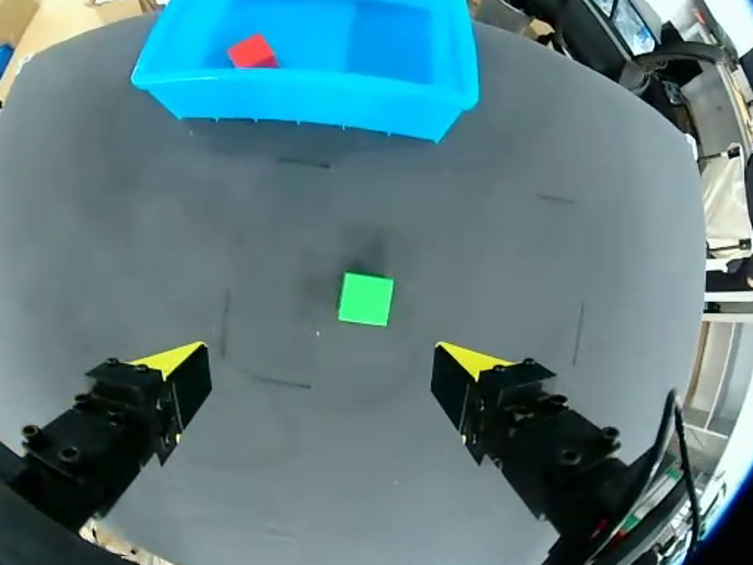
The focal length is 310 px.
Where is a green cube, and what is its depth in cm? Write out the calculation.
Pixel: (366, 297)
Opposite edges: (339, 295), (390, 303)
Span in the image = √((390 - 339)² + (303 - 295)²) = 52 px
True span ≈ 3.0 cm
Depth = focal length × true span / span in the image = 310 × 3.0 / 52 = 17.9 cm
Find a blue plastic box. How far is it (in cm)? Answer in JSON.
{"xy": [309, 102], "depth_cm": 18.7}
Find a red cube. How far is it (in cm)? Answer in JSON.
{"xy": [252, 50], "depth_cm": 19.8}
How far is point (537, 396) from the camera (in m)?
0.06
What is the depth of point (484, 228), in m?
0.21
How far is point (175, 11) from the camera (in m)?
0.17
